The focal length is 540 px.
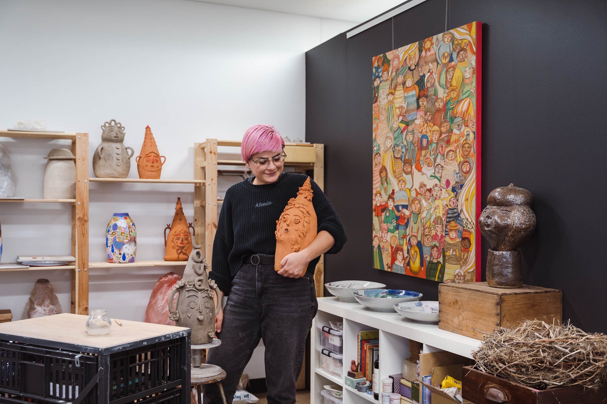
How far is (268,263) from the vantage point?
77.4 inches

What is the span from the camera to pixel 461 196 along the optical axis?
2.46m

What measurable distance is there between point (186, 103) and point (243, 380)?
195 centimetres

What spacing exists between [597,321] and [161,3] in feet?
10.6

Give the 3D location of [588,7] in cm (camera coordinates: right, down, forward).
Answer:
(101, -69, 191)

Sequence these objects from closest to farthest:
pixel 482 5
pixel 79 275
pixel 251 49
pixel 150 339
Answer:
1. pixel 150 339
2. pixel 482 5
3. pixel 79 275
4. pixel 251 49

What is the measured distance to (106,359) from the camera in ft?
4.37

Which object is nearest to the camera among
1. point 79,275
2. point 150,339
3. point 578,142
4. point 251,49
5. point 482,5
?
point 150,339

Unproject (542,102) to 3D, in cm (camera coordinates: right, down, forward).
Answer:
(93, -39, 211)

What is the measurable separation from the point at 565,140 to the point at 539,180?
0.60 ft

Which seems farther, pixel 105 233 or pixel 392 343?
pixel 105 233

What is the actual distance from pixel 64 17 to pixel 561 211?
3.12 m

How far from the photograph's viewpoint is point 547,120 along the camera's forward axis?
2.08 meters

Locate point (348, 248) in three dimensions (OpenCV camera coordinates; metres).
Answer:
(0.29, 0.30, 3.50)

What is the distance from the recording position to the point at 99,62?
352cm

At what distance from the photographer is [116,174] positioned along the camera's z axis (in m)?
3.29

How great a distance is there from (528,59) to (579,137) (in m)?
0.41

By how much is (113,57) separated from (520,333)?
10.0 feet

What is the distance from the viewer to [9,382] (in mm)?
1504

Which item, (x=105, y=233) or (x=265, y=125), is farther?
(x=105, y=233)

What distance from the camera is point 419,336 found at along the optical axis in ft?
7.48

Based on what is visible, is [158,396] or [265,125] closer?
[158,396]

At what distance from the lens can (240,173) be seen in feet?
12.3
